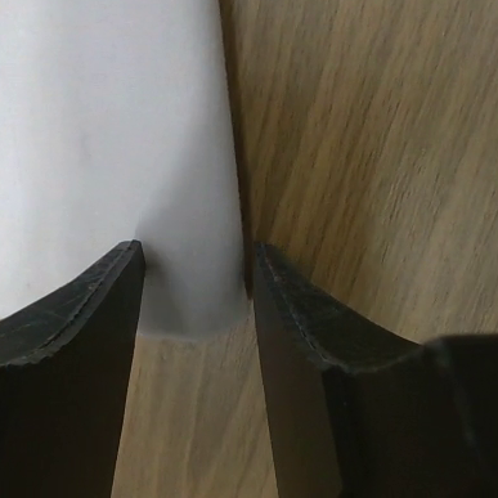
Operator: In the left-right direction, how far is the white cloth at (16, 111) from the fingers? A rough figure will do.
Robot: left 6 cm
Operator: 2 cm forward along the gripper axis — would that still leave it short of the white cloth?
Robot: yes
